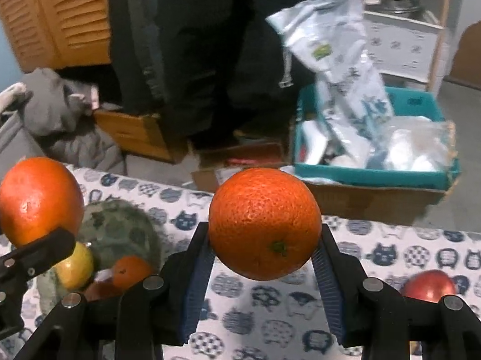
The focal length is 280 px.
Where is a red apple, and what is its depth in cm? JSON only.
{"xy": [428, 286], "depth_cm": 27.3}
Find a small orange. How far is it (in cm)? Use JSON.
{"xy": [131, 269], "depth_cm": 32.5}
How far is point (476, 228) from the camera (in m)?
0.74
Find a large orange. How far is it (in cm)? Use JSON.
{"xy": [264, 219], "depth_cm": 9.4}
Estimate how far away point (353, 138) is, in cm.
55.2
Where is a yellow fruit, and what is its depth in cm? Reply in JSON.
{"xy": [75, 269], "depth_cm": 33.4}
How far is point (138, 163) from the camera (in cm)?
103.1
